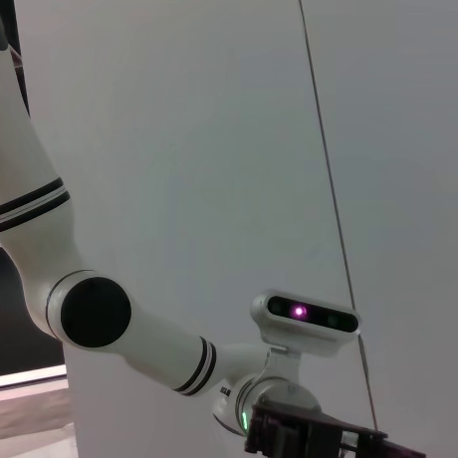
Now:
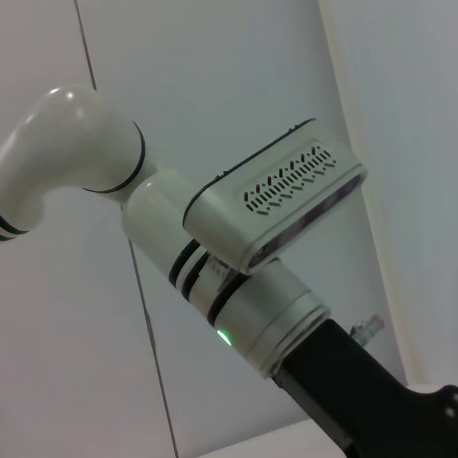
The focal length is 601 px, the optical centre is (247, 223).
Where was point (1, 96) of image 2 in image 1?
[236, 120]
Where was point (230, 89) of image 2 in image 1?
out of view
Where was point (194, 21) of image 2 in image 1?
[427, 35]
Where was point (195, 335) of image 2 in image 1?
[410, 363]
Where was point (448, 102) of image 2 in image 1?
out of view
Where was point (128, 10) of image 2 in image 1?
[359, 29]
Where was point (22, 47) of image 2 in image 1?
[257, 73]
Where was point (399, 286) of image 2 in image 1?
out of view
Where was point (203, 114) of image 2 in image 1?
[431, 133]
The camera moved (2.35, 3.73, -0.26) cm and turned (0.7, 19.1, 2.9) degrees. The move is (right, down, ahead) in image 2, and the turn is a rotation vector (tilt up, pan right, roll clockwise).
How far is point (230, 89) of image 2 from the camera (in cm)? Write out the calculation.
Match in image 1: out of view, so can't triangulate
Estimated depth ≈ 86.7 cm
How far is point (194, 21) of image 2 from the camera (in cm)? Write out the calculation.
Match in image 1: (427, 35)
Lens distortion: small
With the camera's turn undone = (427, 35) rotated by (-0.7, -19.1, -2.9) degrees = (212, 47)
Parallax in y = 47 - 21 = 26 px
Pixels from centre = 47 - 223 = -176 px
Depth = (focal length · move down - pixels from centre · move ahead) / parallax = (601 · 3.73 - (-176) · (-0.26)) / 26 = (2241.73 - 45.76) / 26 = 2195.97 / 26 = 84.5 cm
